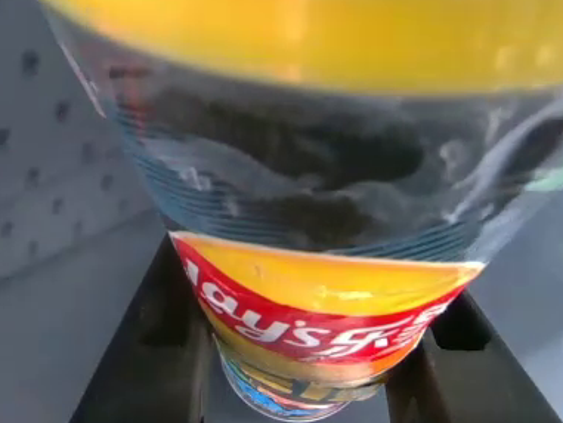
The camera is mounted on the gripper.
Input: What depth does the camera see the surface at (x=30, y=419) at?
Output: 21.1 cm.
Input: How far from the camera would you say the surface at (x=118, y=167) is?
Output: 21.8 cm.
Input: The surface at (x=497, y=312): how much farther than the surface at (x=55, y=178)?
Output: 3.1 cm.
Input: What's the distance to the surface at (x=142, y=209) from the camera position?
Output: 25.2 cm.
